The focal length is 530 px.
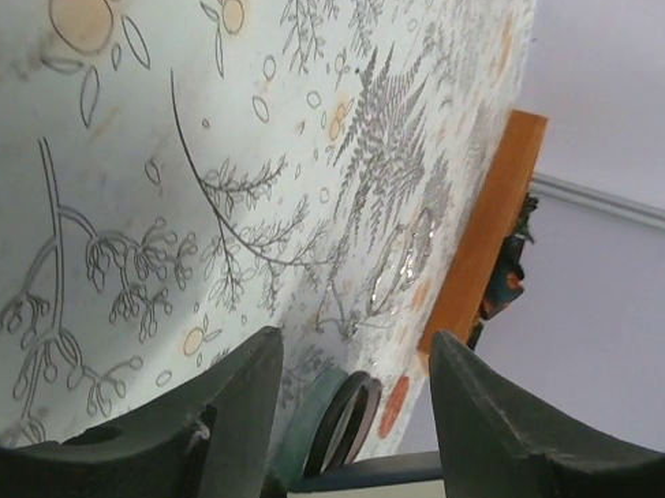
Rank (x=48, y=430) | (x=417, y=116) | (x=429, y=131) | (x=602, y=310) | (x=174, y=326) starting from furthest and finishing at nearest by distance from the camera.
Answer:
(x=602, y=310) > (x=429, y=131) > (x=417, y=116) > (x=174, y=326) > (x=48, y=430)

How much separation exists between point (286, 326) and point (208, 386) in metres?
0.12

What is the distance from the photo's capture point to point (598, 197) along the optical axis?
94.3 centimetres

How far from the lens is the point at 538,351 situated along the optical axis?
89.8 cm

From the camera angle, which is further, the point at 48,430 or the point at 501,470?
the point at 48,430

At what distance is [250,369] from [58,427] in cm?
4.6

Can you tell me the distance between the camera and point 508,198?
65.9 centimetres

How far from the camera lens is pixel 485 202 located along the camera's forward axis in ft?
2.18

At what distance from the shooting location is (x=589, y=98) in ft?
2.36

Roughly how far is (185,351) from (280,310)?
5.9 cm

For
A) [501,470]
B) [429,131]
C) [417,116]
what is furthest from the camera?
[429,131]

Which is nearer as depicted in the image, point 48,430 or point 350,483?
point 48,430

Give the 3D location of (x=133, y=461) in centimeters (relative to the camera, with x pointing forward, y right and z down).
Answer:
(5.7, -2.1, 2.3)

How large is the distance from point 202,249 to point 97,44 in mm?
62

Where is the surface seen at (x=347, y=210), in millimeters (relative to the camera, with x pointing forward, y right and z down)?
(242, 7, -17)

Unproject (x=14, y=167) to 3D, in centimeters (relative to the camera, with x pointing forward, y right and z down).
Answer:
(8.9, -5.2, -1.3)

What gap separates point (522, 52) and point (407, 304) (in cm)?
33.8

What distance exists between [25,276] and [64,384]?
30 millimetres

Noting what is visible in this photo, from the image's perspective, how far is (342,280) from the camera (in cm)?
26.9

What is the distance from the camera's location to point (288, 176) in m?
0.18

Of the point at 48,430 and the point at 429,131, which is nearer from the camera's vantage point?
the point at 48,430

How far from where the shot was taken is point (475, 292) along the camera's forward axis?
24.68 inches

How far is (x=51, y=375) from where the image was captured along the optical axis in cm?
11.1
